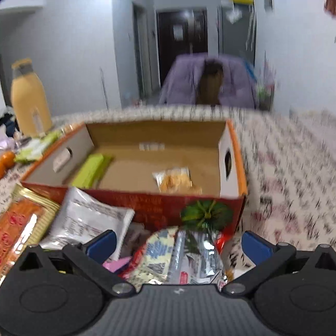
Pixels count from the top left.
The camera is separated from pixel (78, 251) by 7.6 centimeters.
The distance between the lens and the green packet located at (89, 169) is 33.7 centimeters.
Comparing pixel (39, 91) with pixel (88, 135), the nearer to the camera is pixel (88, 135).
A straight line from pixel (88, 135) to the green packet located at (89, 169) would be 13.3 centimeters long.
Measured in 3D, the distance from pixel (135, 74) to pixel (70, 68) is 118.2 centimeters.
